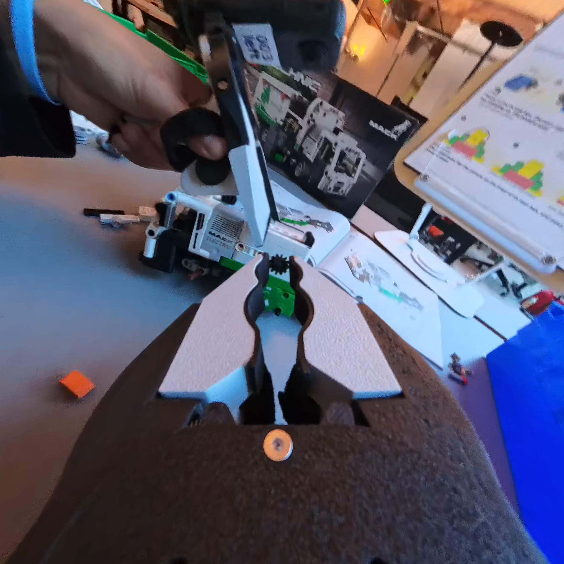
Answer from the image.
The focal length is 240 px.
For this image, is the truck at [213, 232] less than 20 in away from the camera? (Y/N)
Y
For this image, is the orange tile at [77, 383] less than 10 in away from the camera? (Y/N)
Y
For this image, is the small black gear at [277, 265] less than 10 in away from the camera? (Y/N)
Y
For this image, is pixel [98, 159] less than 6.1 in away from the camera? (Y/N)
N
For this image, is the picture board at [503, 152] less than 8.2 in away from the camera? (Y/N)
N
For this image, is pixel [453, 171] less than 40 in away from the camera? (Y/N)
Y
